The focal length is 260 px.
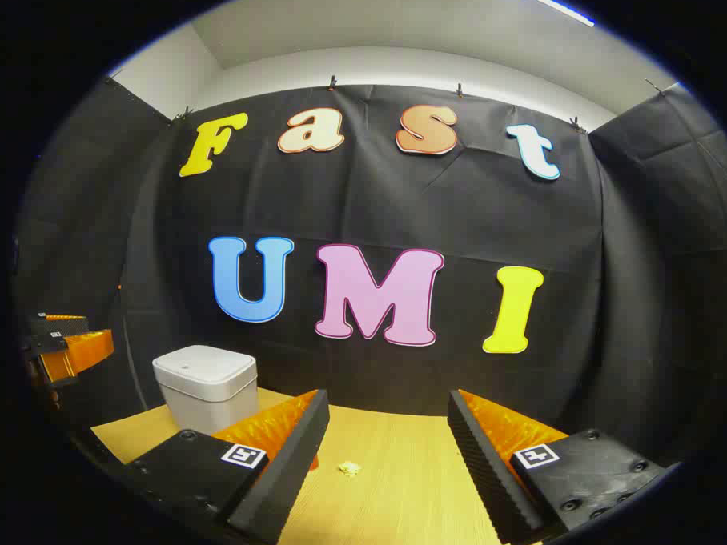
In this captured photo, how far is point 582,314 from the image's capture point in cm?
59.7

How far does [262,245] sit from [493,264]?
26.79 inches

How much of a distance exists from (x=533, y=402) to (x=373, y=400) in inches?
22.60

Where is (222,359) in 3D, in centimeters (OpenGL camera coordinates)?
(-31.7, -21.4, -47.6)

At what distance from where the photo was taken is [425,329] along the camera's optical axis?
679mm

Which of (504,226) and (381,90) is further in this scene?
(381,90)

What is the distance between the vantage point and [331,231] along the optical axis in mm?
714

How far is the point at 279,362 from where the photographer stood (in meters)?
0.77

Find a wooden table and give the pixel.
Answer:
[393, 484]

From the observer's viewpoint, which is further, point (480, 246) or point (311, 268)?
point (311, 268)

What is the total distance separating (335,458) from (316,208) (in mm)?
782

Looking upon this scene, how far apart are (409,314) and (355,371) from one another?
27.2 cm

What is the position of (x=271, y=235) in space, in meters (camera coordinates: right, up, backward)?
(-0.281, 0.129, -0.740)

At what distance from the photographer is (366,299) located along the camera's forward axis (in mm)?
698

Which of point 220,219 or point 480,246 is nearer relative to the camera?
point 480,246

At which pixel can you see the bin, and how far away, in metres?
(208,387), 0.349 metres

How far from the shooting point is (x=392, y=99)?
70.9 cm

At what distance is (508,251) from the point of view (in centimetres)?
63.4

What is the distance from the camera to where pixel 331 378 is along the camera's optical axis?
75.2cm
